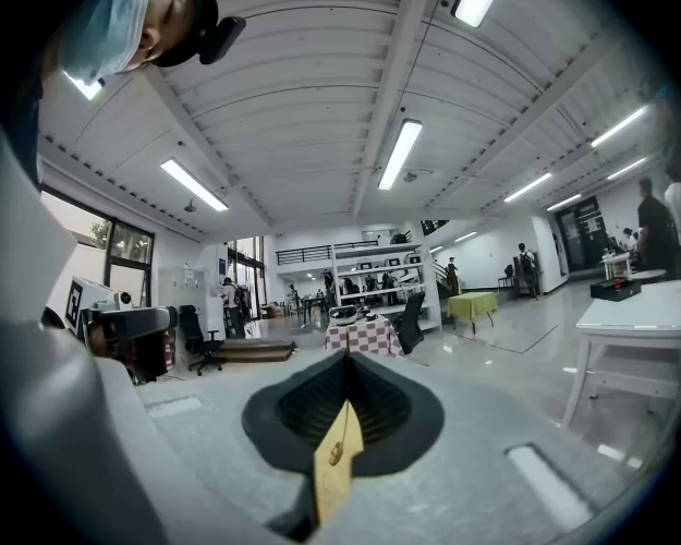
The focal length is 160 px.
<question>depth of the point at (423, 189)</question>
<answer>Estimated at 309.3 centimetres.</answer>
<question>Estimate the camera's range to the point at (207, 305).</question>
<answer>It's about 318.2 centimetres away.</answer>
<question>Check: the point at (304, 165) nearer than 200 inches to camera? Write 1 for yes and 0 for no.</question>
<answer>1</answer>
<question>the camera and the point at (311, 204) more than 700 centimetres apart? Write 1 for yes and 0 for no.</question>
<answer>0</answer>
